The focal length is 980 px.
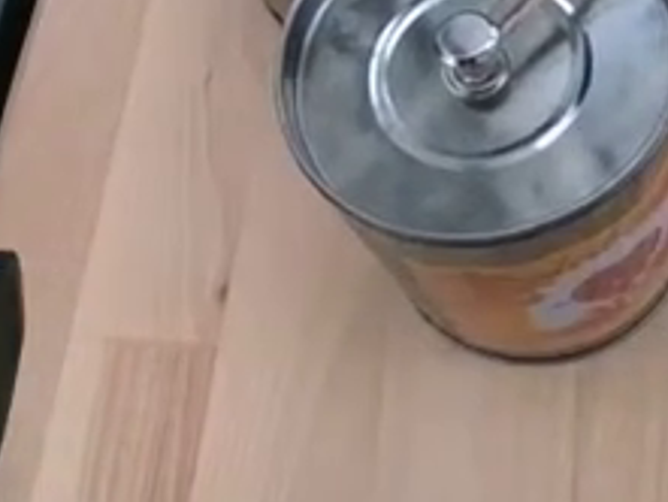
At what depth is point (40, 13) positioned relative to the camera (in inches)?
13.06

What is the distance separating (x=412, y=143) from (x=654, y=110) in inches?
1.62

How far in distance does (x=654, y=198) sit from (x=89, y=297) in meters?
0.170

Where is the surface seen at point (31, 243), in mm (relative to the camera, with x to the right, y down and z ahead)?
(-93, -3, 300)

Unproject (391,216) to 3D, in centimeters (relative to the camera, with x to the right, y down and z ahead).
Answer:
(1.0, -0.7, 17.3)

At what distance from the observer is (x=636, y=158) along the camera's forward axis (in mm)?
162

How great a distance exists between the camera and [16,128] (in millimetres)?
317

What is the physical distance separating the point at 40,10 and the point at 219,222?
114 mm

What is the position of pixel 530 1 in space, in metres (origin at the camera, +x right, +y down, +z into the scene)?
(0.035, -0.045, 0.174)

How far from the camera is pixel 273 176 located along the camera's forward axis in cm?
28.2

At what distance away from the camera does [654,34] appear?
17.0 centimetres

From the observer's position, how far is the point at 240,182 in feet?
0.934

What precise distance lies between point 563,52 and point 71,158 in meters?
0.182

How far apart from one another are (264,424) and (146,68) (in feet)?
0.401

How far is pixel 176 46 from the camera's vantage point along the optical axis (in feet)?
1.011

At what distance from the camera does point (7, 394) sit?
103 millimetres

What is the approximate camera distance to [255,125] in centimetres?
29.0
